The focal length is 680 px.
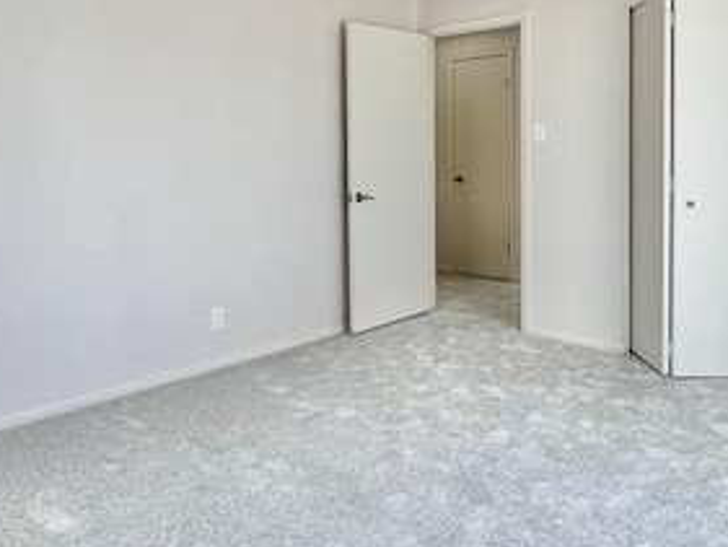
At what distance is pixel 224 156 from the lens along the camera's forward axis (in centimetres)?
377

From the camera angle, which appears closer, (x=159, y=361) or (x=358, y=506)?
(x=358, y=506)

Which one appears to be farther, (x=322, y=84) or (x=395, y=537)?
(x=322, y=84)

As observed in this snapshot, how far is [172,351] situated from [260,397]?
594mm

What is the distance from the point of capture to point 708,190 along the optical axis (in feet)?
11.3

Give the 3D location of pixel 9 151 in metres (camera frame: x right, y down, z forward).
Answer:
(-1.57, -0.56, 2.99)

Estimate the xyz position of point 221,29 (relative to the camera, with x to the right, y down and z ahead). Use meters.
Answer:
(-0.79, -1.37, 3.62)

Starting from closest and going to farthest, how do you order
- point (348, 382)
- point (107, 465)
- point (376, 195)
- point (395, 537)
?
point (395, 537) → point (107, 465) → point (348, 382) → point (376, 195)

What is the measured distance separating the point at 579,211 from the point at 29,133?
3033 millimetres

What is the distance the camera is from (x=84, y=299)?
3.34m

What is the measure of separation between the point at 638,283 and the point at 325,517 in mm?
2353

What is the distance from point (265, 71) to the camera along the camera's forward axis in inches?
152

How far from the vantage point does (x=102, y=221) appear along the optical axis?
3.34 m

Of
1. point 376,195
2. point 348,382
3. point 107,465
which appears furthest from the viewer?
point 376,195

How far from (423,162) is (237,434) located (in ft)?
8.07

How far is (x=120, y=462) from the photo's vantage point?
2.85 meters

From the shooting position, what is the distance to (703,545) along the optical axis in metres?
2.23

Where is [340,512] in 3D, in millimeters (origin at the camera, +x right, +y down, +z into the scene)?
(-76, 773, 2470)

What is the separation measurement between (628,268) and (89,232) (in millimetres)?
2930

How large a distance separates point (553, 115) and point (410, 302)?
5.32 ft

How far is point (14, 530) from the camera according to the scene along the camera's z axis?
2404 millimetres

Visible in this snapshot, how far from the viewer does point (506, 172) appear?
235 inches

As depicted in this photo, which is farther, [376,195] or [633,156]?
[376,195]
